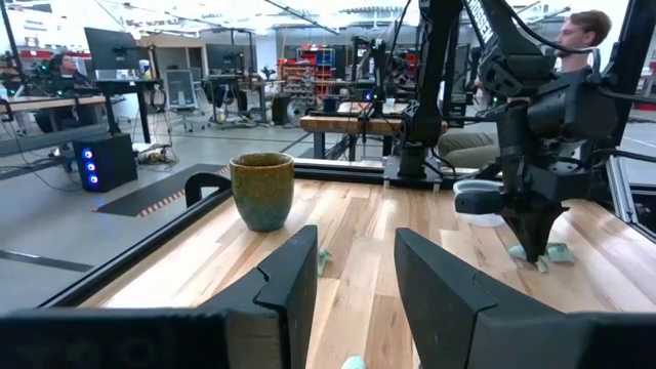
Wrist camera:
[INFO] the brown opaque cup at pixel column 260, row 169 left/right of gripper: Left.
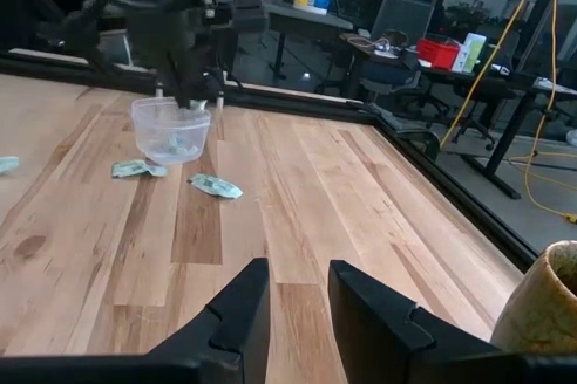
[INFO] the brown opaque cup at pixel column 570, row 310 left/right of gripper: Right.
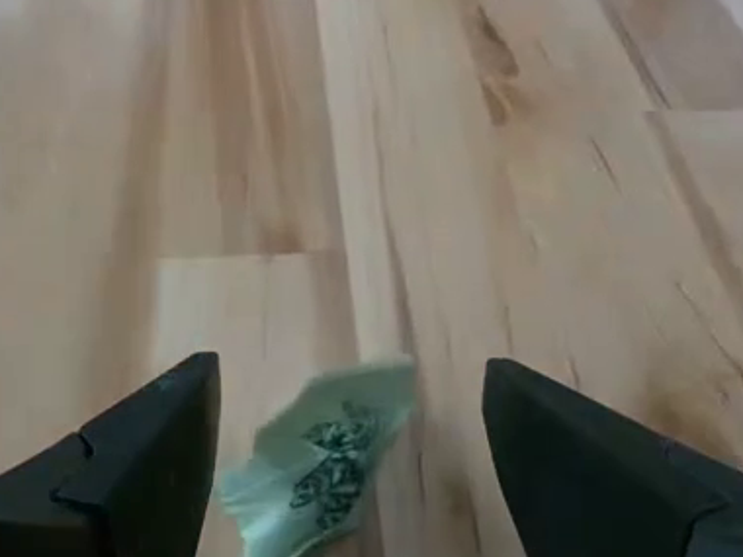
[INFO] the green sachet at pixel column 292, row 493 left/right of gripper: Left.
